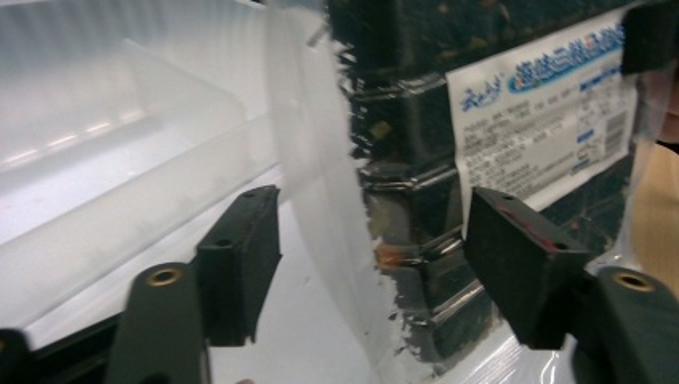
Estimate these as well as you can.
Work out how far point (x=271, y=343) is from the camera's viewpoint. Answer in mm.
164 mm.
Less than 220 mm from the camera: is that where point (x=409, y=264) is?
Yes.
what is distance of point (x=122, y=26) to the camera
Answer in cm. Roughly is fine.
25 cm.
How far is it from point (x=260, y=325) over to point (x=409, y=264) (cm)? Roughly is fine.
9 cm.
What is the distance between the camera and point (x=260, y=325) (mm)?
170 mm.
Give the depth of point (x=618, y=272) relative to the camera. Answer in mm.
65 mm.
